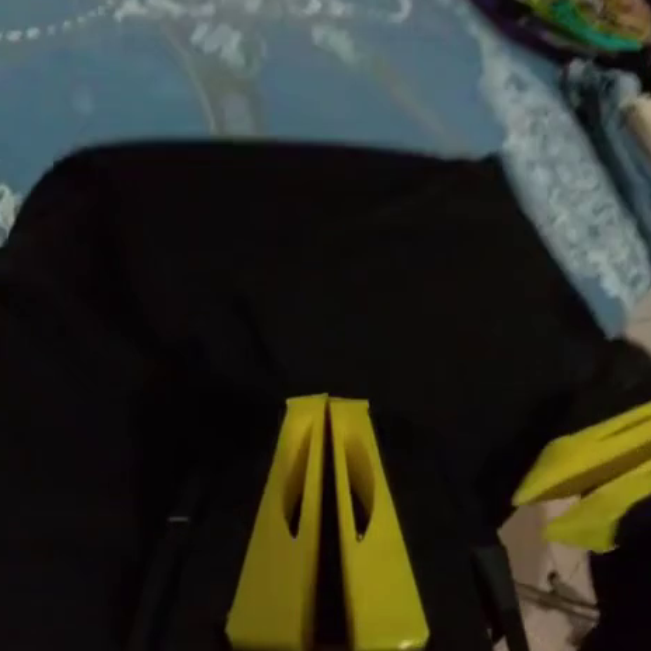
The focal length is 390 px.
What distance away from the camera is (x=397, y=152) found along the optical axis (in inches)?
17.30

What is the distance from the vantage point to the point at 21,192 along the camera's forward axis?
0.254 metres

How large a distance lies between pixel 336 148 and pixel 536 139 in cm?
48.3

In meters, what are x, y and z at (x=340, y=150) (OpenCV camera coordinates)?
(0.014, -0.183, 0.397)

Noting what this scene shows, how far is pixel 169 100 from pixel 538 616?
1.994 meters

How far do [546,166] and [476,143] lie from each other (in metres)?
0.208

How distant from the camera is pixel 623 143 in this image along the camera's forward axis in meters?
0.682

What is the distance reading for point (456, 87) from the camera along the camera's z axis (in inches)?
21.96

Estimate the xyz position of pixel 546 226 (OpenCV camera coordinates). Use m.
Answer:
(0.339, -0.169, 0.559)

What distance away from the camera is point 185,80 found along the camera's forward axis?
0.347 m

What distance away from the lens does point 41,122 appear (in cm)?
27.4

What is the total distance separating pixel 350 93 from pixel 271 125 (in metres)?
0.131

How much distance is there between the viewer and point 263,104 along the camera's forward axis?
14.84 inches

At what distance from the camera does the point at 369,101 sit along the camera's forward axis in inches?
17.67

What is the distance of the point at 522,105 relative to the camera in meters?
0.663

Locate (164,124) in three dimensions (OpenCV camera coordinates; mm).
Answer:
(-142, -188, 324)
